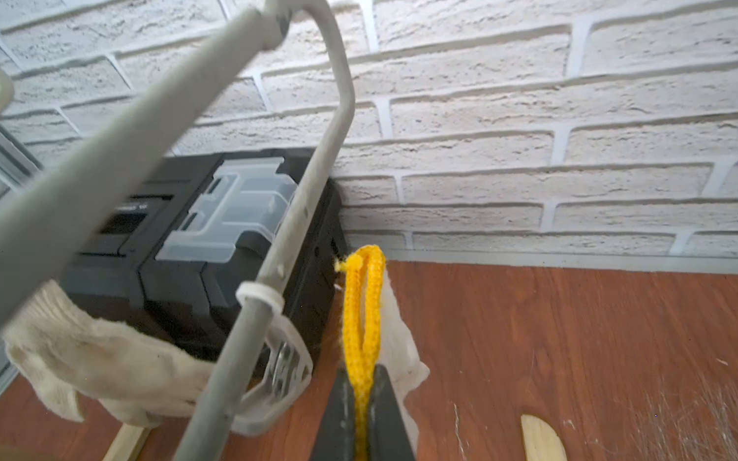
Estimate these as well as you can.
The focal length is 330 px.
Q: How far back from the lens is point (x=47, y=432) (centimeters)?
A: 41.6 cm
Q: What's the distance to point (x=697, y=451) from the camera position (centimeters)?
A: 28.5 cm
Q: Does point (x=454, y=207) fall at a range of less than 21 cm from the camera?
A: no
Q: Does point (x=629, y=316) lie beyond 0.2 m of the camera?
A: yes
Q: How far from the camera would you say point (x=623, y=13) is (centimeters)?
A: 23.7 cm
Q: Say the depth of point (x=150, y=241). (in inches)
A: 12.2 in
